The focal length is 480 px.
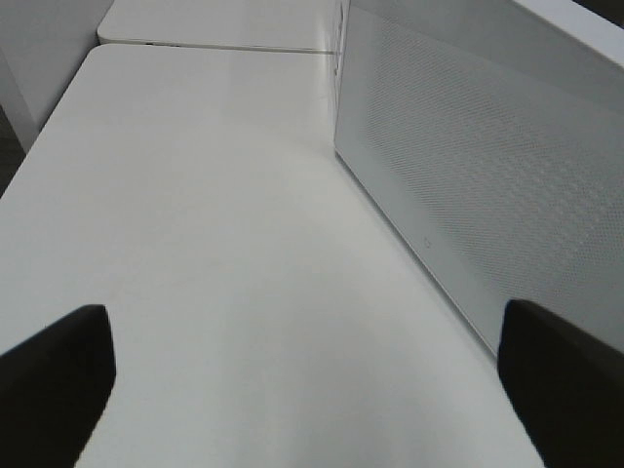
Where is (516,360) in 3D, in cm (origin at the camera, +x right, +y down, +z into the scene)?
(4.8, 3.5, 11.4)

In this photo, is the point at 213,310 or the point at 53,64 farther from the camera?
the point at 53,64

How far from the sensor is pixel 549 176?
27.6 cm

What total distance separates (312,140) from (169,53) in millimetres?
259

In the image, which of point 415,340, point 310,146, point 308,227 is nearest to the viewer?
point 415,340

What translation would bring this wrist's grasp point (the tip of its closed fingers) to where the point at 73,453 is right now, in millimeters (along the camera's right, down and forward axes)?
(-49, 19, -19)

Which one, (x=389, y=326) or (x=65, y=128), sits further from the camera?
(x=65, y=128)

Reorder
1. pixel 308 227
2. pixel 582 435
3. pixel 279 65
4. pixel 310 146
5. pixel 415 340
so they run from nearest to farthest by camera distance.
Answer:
pixel 582 435 → pixel 415 340 → pixel 308 227 → pixel 310 146 → pixel 279 65

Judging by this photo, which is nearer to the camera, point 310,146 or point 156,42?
point 310,146

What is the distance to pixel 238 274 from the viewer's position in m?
0.409

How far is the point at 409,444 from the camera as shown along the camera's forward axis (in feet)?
1.053

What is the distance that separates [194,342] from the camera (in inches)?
14.35

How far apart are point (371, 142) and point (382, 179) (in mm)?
36

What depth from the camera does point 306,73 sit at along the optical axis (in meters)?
0.620

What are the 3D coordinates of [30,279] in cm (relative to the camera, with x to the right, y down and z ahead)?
(-22.8, 5.4, 39.7)

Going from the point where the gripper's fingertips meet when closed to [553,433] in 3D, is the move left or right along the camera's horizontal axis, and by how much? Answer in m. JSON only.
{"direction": "right", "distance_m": 0.050}

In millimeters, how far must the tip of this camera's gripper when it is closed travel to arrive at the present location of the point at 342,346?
257

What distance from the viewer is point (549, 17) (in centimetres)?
25.0

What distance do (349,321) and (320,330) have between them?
0.025 metres

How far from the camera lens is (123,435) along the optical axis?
1.040 feet

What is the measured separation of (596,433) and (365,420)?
0.869 ft

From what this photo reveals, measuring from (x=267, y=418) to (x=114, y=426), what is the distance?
100 mm

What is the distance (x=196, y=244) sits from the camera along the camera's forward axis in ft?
1.409

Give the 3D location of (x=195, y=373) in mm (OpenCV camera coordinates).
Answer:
(-82, 116, 348)

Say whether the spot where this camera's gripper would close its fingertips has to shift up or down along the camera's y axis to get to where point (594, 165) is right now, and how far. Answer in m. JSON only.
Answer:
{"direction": "up", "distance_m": 0.056}

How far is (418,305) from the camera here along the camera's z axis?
1.292ft

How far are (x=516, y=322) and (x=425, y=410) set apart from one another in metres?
0.251
